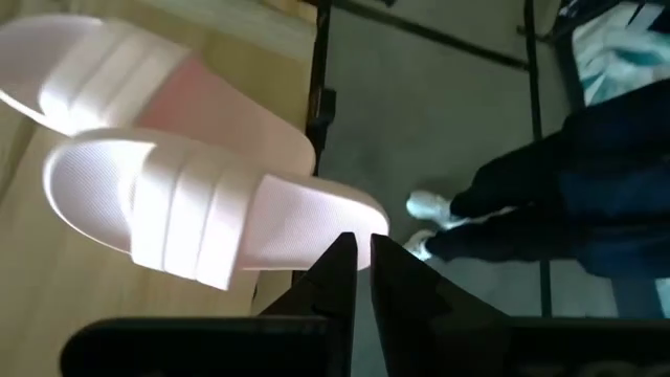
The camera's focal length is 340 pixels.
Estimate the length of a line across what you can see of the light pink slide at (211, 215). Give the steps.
True span ≈ 9.6 cm
Endpoints: (193, 279), (230, 152)
Span in the image = √((230 - 193)² + (279 - 152)²) = 132 px
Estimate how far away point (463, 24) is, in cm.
182.1
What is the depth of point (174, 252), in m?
0.23
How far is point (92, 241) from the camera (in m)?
0.26
